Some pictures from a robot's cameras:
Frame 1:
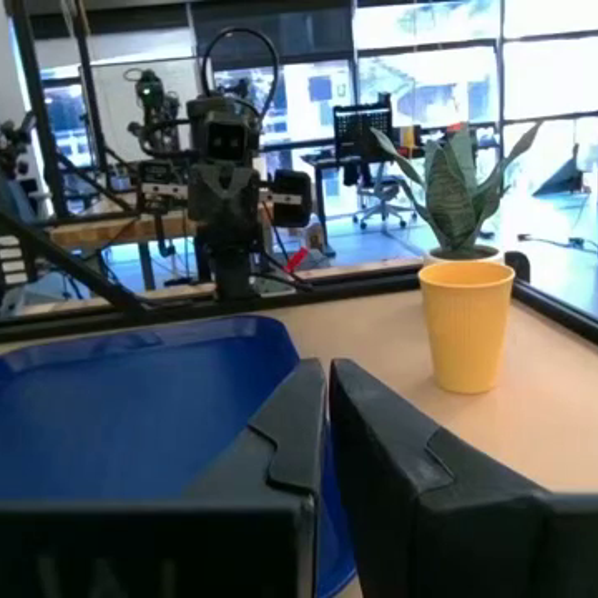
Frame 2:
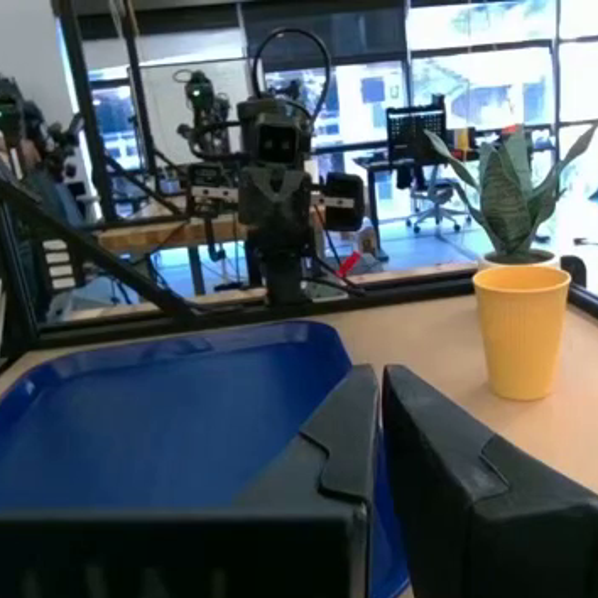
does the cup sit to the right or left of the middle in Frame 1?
right
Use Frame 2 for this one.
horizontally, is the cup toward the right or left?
right
